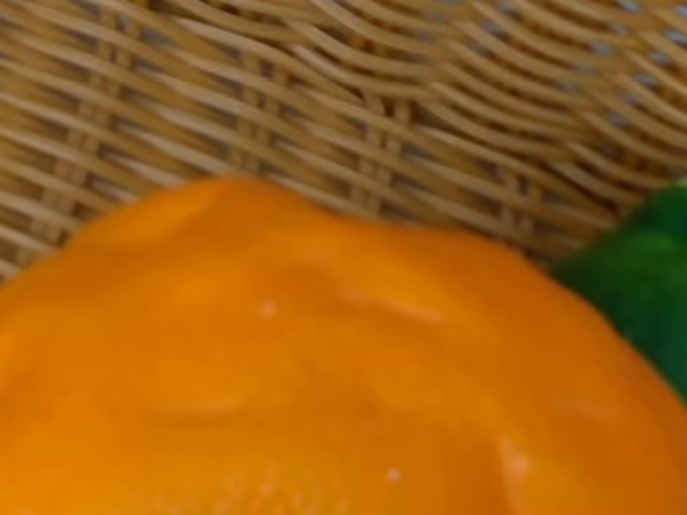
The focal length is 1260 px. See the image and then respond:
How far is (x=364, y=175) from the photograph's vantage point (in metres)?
0.213

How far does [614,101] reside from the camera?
0.202 meters

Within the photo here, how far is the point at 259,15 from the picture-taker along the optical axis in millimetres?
209

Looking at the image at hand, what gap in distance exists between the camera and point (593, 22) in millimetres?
191

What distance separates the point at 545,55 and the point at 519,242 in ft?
0.113

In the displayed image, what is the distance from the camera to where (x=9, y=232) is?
0.658 feet

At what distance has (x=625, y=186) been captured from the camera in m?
0.218

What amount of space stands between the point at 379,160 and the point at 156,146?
0.123ft

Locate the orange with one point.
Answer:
(276, 457)

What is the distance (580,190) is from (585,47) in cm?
3.2

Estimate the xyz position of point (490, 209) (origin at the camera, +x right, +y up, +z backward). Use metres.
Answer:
(0.025, 0.008, -0.220)

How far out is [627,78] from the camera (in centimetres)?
19.8

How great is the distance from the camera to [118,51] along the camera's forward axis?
0.209 metres

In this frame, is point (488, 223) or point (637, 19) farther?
point (488, 223)

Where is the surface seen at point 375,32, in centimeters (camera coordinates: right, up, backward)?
(0.5, 3.6, -20.4)

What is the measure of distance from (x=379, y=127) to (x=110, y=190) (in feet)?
0.153
